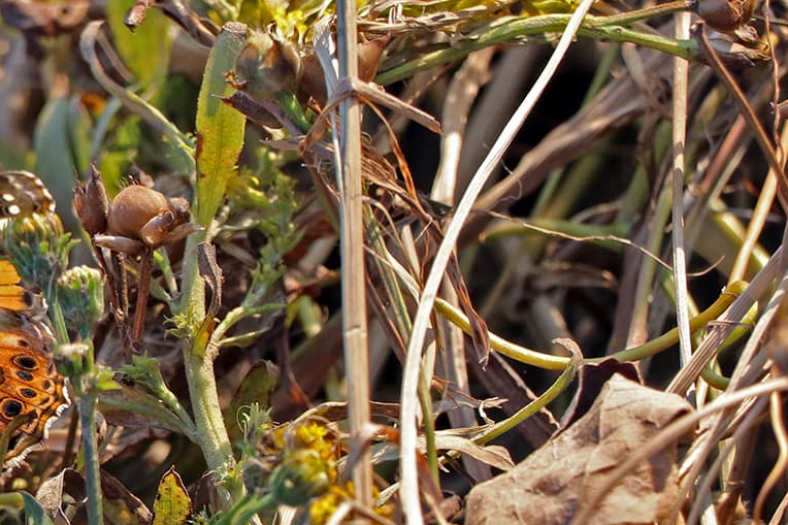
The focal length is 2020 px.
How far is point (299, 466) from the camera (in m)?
0.19
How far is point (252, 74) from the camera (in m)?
0.23
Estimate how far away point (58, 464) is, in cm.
25.4
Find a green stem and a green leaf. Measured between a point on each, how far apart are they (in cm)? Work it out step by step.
Green stem: pixel (544, 28), depth ≈ 24.0 cm
Green leaf: pixel (218, 127), depth ≈ 23.7 cm
Difference across the image ≈ 4.1 cm
Depth difference = 24.0 - 23.7 = 0.3 cm
Distance = sqrt(difference across the image^2 + depth difference^2) = sqrt(4.1^2 + 0.3^2) = 4.1 cm
